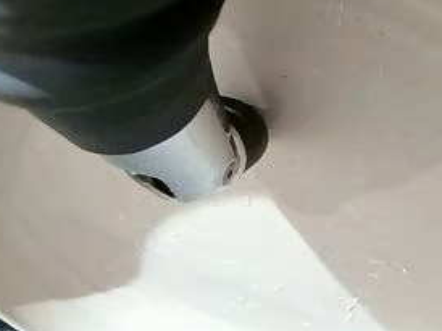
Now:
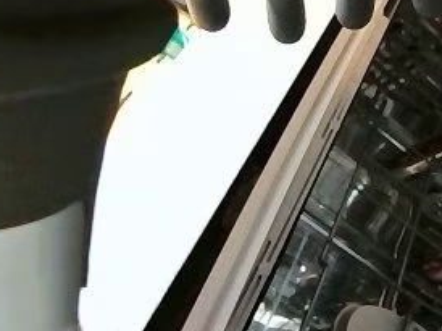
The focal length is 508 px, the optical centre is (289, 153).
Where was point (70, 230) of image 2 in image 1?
on the gripper
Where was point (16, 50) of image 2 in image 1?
on the gripper
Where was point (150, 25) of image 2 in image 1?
on the gripper
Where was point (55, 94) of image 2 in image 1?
on the gripper
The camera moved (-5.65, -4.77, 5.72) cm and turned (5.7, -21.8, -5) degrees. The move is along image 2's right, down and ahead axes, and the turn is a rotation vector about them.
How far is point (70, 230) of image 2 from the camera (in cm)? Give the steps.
Same point in image 1: it moves with the camera, so can't triangulate
Estimated depth ≈ 6.6 cm
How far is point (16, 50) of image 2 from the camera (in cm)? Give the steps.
Same point in image 1: it moves with the camera, so can't triangulate
Estimated depth ≈ 5.0 cm
